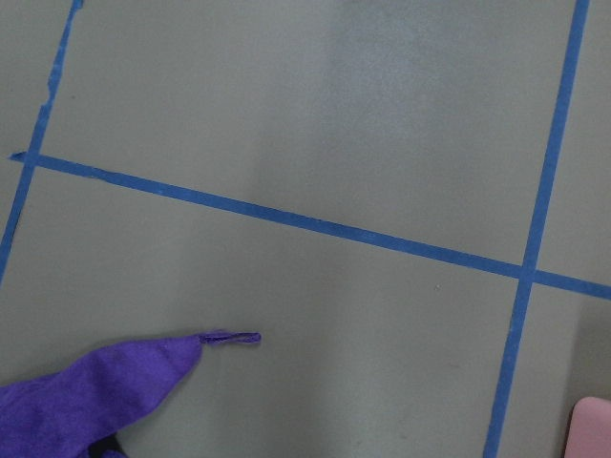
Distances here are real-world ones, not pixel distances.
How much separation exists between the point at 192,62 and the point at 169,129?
57 mm

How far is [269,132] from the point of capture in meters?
0.347

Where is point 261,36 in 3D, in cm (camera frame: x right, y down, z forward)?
(-3.7, -15.3, 35.4)

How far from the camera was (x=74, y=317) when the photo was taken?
34.6cm

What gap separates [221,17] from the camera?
357 millimetres

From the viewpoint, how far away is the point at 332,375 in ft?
1.081

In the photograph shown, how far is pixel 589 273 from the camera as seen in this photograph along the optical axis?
1.063ft

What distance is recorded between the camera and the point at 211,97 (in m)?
0.352

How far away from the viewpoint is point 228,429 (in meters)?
0.331

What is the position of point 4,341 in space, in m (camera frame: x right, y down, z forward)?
(-0.239, 0.090, 0.348)

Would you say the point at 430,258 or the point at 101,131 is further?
the point at 101,131

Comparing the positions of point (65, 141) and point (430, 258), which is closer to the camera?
point (430, 258)

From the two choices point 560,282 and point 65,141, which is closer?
point 560,282

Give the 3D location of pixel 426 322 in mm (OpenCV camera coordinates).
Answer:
(89, 70, 328)

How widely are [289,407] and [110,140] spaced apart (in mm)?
252

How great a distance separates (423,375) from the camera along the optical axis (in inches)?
12.81

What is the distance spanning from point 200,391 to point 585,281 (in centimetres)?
29.9

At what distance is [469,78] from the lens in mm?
341

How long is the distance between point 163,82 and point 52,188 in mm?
124

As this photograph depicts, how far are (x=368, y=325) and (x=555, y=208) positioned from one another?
16.5 cm

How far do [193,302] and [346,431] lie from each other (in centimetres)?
15.0
